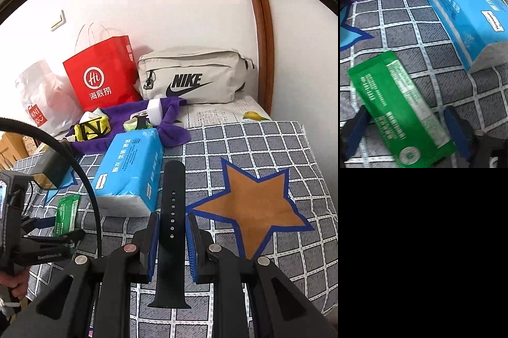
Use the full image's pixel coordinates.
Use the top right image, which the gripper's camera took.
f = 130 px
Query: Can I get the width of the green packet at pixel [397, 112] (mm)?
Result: 50 mm
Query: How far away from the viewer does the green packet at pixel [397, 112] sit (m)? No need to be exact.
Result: 0.11 m
